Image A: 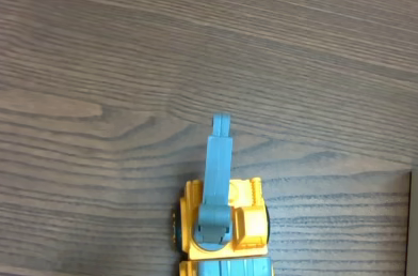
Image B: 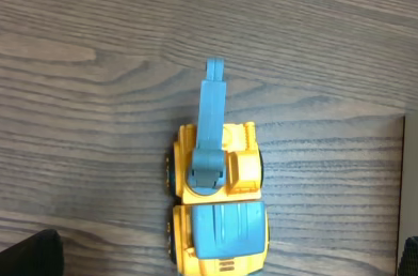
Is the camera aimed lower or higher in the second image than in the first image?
Lower.
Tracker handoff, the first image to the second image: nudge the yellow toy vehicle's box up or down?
Up.
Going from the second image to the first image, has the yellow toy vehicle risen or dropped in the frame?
Dropped.
